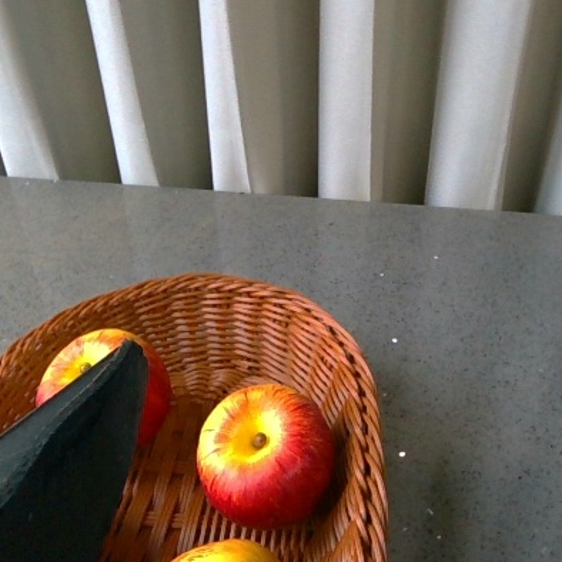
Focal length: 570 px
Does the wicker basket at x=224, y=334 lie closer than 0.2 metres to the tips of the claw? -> Nope.
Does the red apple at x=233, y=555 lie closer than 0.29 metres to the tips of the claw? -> Yep.
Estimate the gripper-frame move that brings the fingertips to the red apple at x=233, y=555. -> Left: 0.044 metres, down: 0.152 metres, forward: 0.056 metres.
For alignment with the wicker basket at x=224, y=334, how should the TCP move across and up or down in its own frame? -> Left: 0.078 metres, down: 0.195 metres.
